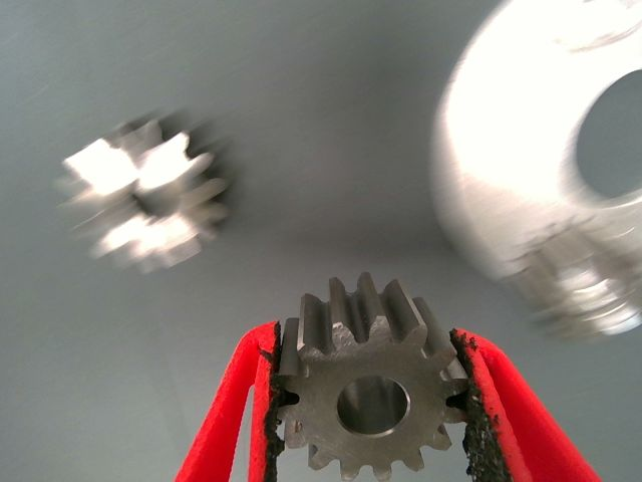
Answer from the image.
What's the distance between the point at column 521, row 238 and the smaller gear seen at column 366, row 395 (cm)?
12 cm

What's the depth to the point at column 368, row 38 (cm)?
14 cm

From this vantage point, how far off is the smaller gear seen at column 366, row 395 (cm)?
9 cm

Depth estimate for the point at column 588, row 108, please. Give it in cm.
15 cm

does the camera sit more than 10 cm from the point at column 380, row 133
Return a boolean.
true

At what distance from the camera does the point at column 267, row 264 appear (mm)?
177 mm

